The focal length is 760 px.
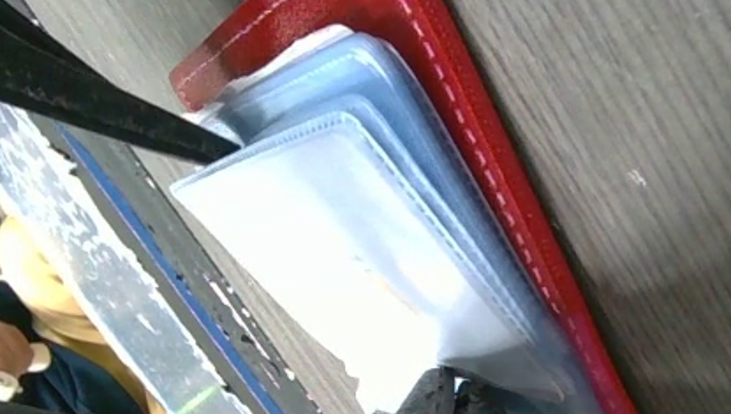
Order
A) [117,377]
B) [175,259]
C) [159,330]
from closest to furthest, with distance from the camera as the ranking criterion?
[175,259] < [159,330] < [117,377]

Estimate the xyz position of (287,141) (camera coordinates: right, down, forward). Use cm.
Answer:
(-1.2, -1.0, 12.8)

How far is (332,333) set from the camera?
0.17 metres

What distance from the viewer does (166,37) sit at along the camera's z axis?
0.601 feet

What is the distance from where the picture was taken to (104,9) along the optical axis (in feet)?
0.68

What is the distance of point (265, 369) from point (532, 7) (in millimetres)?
241

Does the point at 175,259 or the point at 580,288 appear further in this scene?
the point at 175,259

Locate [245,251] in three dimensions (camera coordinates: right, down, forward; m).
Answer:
(-0.026, 0.010, 0.172)

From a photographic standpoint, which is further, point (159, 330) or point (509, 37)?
point (159, 330)

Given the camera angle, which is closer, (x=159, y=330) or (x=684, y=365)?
(x=684, y=365)

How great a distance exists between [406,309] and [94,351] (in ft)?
3.30

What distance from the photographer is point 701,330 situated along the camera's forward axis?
88 millimetres

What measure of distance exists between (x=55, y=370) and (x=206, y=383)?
73.7cm

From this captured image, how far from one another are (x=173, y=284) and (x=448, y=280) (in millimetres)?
231

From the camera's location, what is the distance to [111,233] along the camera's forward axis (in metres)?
0.37

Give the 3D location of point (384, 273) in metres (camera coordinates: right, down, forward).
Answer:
(0.004, 0.012, 0.132)

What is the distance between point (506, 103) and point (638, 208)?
2.2 cm

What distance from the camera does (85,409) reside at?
1046 millimetres

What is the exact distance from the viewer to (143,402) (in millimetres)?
1050

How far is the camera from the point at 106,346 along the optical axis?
3.427 ft

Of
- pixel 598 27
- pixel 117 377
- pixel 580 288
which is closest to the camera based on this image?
pixel 598 27

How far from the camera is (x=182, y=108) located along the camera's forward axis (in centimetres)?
20.2
